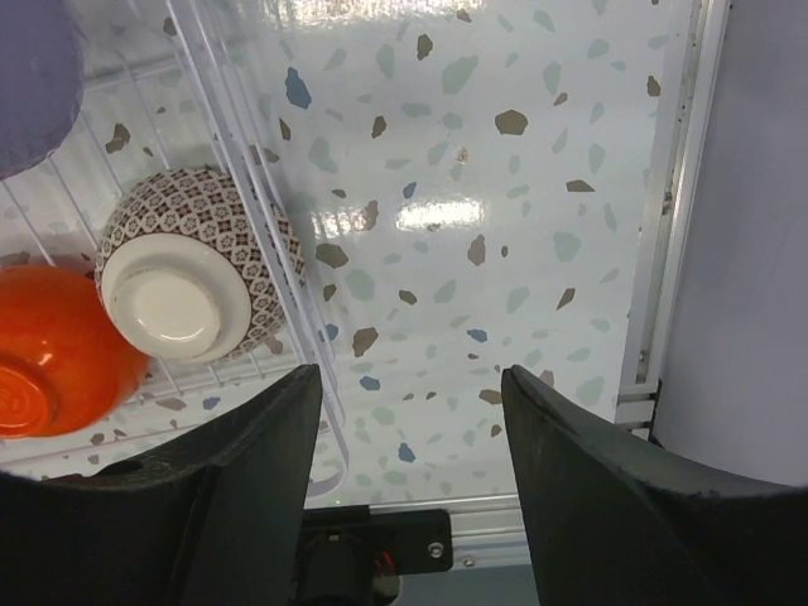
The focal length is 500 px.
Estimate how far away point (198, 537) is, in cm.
6.5
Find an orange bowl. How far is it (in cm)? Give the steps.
Pixel: (68, 369)
Edge pixels: (74, 274), (74, 431)
Span in pixels = 431 - 274 = 157 px
Actual span ~ 9.2 cm
Depth = focal length * actual span / span in pixels = 500 * 9.2 / 157 = 29.3 cm
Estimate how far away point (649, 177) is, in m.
0.312
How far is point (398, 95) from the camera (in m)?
0.280
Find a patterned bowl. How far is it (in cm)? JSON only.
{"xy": [183, 283], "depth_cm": 23.7}
